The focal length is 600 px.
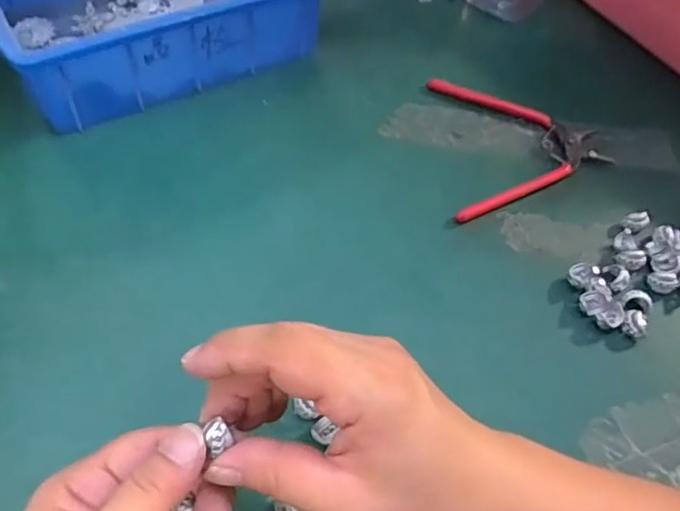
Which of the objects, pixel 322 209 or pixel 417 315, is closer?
pixel 417 315

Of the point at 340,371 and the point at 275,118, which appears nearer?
the point at 340,371

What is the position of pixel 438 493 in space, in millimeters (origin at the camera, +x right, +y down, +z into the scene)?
(34, 81, 207)

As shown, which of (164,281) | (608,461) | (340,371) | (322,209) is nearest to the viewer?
(340,371)

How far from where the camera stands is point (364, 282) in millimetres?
373

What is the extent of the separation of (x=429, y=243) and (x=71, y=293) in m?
0.225

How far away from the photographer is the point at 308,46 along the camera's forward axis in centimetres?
48.3

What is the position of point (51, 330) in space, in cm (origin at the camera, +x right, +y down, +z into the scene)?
(-16.4, 4.3, 33.5)

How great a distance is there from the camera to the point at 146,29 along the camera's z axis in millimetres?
397

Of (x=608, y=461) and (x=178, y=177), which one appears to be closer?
(x=608, y=461)

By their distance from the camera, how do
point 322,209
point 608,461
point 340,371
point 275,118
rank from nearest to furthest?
point 340,371, point 608,461, point 322,209, point 275,118

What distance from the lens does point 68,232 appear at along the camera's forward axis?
37.2 cm

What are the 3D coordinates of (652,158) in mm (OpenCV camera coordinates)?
(239, -74, 461)

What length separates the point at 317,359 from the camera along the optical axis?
8.06 inches

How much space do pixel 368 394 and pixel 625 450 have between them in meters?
0.201

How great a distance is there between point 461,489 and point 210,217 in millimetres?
249

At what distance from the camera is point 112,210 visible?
1.270 ft

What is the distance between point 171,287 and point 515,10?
0.409 m

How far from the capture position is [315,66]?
484 mm

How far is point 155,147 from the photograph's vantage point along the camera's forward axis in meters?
0.421

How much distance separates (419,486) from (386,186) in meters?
0.248

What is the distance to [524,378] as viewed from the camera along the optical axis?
13.84 inches

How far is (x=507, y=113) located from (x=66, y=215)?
334 millimetres
